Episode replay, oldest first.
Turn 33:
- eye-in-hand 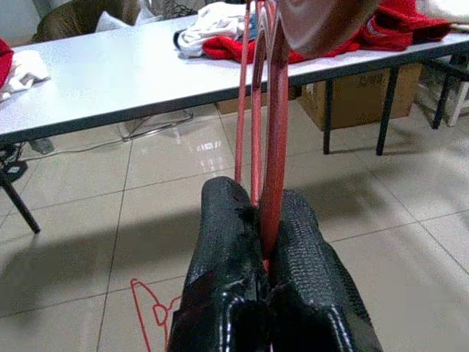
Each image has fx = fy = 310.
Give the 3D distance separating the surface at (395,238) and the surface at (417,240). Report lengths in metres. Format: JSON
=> {"answer_m": 0.068}
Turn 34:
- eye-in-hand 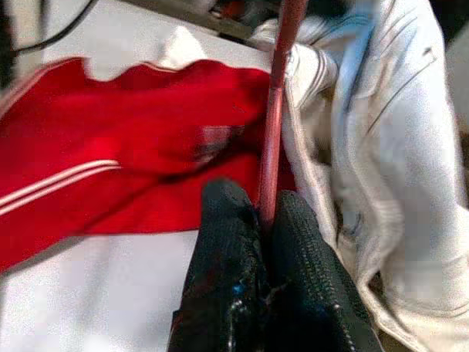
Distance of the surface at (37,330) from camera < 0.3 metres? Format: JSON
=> {"answer": true}
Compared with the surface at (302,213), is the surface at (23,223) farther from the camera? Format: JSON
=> {"answer": true}
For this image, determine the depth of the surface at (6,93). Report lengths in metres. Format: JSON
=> {"answer_m": 0.238}
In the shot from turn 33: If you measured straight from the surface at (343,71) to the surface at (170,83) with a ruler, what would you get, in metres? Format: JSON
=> {"answer_m": 0.273}
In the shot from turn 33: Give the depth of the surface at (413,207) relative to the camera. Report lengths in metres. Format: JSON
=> {"answer_m": 1.205}
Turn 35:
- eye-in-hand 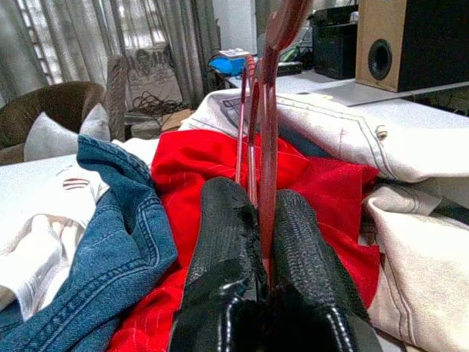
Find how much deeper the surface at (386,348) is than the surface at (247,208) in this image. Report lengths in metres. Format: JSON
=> {"answer_m": 0.146}
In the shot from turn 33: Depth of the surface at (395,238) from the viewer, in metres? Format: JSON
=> {"answer_m": 1.104}
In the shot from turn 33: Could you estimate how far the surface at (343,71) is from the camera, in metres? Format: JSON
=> {"answer_m": 0.473}
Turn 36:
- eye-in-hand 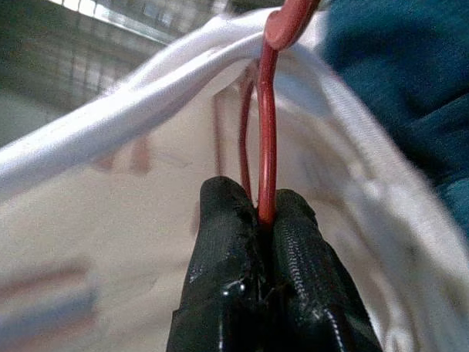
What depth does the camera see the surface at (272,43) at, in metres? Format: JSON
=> {"answer_m": 0.079}
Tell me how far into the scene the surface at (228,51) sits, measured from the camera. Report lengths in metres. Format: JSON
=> {"answer_m": 0.102}
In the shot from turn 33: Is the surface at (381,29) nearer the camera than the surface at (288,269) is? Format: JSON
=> {"answer": false}
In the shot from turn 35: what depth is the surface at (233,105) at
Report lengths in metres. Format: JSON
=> {"answer_m": 0.313}
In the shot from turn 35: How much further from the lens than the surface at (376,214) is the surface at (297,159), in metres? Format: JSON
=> {"answer_m": 0.038}
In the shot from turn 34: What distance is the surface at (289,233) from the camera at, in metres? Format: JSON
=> {"answer_m": 0.069}
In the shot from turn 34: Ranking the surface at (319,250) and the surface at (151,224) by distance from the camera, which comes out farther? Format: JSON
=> {"answer": "surface at (151,224)"}
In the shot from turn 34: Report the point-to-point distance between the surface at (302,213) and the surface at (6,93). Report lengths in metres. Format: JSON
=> {"answer_m": 0.263}
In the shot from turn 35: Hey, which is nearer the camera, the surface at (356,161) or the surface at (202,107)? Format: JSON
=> {"answer": "surface at (356,161)"}
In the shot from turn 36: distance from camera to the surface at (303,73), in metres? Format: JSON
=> {"answer_m": 0.108}
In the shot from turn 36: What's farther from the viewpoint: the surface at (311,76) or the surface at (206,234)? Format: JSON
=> {"answer": "surface at (311,76)"}
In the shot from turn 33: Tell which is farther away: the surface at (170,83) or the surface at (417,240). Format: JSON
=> {"answer": "surface at (417,240)"}
